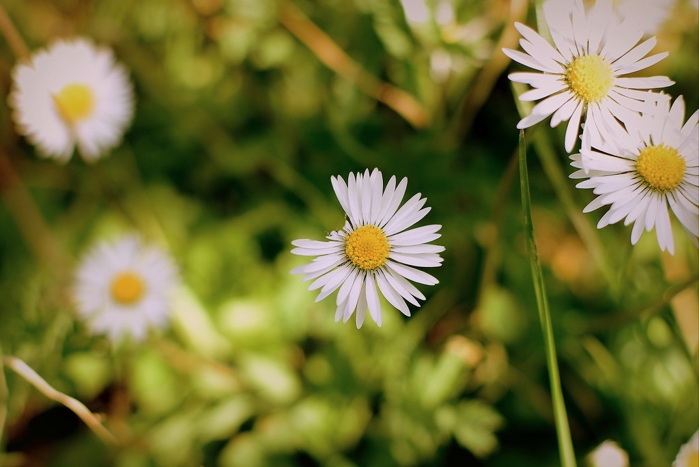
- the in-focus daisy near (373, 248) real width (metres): 0.022
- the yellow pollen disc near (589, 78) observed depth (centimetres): 9.2
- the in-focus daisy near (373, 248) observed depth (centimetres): 9.0
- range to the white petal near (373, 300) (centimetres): 8.8
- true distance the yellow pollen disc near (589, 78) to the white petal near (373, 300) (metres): 0.046
